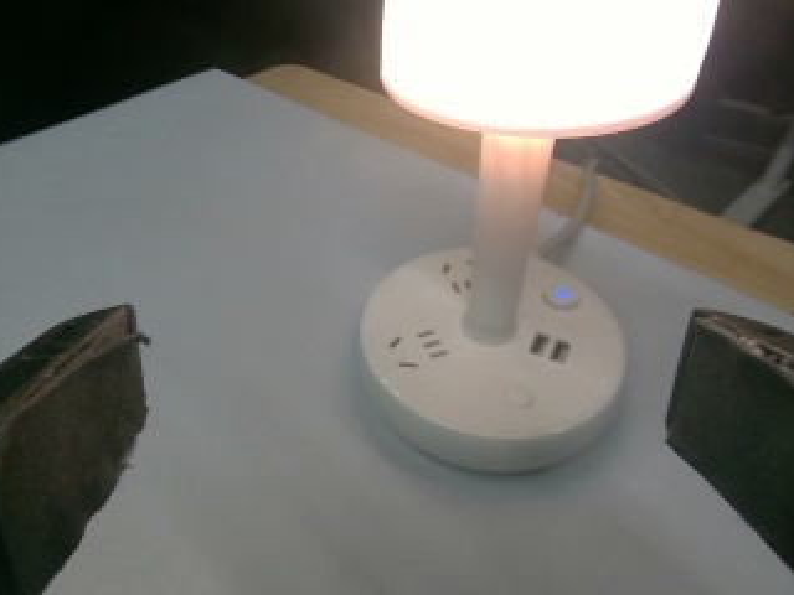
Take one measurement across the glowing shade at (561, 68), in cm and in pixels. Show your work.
Real size ≈ 8.2 cm
Edge pixels: (383, 68), (698, 68)
Size in the image = 698 − 383 = 315 px
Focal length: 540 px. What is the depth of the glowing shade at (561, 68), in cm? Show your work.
Depth = focal length × real size ÷ size in the image = 540 × 8.2 ÷ 315 = 14.1 cm
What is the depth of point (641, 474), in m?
0.22
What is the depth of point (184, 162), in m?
0.42
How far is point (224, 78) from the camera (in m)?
0.54
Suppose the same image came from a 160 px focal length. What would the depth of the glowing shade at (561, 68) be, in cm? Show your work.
Depth = focal length × real size ÷ size in the image = 160 × 8.2 ÷ 315 = 4.2 cm
